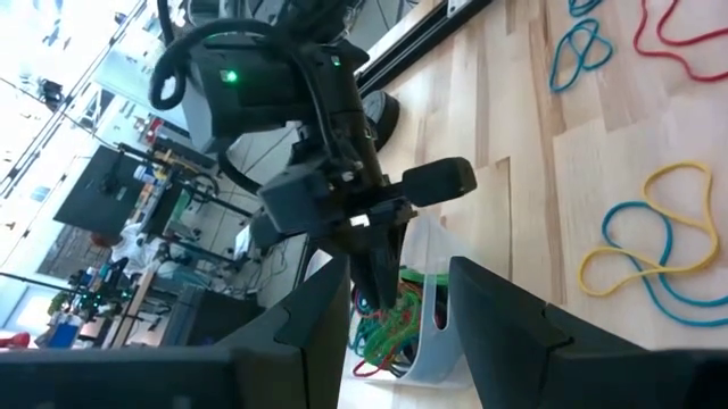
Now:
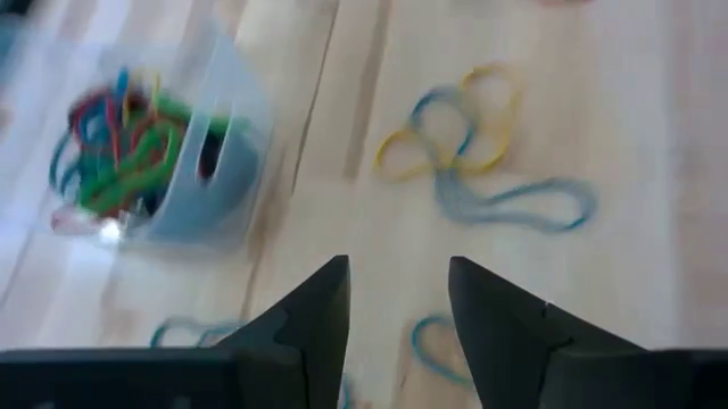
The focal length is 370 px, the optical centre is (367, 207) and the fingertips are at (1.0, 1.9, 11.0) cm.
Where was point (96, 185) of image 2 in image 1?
[374, 343]
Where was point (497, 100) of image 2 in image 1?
[685, 198]
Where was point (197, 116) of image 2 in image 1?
[427, 276]
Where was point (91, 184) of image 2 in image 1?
[371, 342]
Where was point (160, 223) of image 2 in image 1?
[418, 365]
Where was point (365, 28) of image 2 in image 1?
[537, 173]
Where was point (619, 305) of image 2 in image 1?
out of view
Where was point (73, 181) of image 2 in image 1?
[361, 342]
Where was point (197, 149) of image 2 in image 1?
[431, 306]
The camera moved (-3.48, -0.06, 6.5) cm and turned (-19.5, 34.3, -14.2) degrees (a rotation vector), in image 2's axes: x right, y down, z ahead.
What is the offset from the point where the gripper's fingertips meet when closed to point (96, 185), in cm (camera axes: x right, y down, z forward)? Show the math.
In image 1: (374, 343)
Lens distortion: small, but the parallax is too slight for a reliable depth
Depth by eye: about 22.9 cm
Right of the camera: about -17.0 cm
Down from the camera: about -1.4 cm
Offset = (right, down, depth) - fingertips = (-17.0, -1.4, 22.9) - (1.0, 1.9, 11.0) = (-18.0, -3.3, 11.9) cm
Is that point where the fingertips would close? no
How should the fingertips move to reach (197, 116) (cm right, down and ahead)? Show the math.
In image 1: (427, 276)
Lens distortion: small, but the parallax is too slight for a reliable depth
Depth by eye: about 19.1 cm
Right of the camera: about -8.9 cm
Down from the camera: about -4.8 cm
Offset = (right, down, depth) - fingertips = (-8.9, -4.8, 19.1) - (1.0, 1.9, 11.0) = (-9.9, -6.7, 8.1) cm
Is that point where the fingertips would close? no
